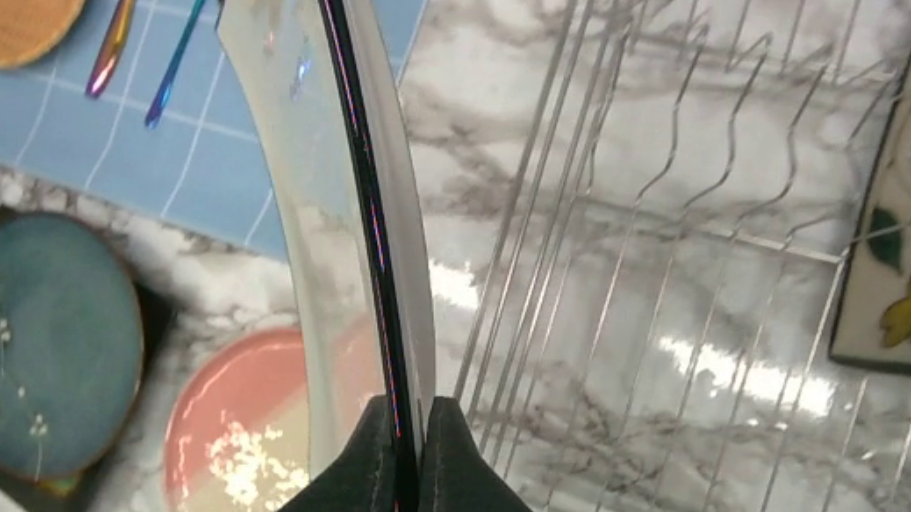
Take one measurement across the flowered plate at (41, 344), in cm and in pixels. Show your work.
Real size ≈ 20.8 cm
Opposite edges: (41, 214), (41, 479)
Size in pixels = 479 − 214 = 265 px
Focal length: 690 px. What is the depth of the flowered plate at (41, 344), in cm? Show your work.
Distance from the camera = focal length × real size / size in pixels = 690 × 20.8 / 265 = 54.2 cm
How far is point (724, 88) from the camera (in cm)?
43.8
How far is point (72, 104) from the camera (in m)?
0.59
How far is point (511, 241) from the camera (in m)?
0.47
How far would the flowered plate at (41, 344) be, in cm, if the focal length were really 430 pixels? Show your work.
Distance from the camera = focal length × real size / size in pixels = 430 × 20.8 / 265 = 33.8 cm
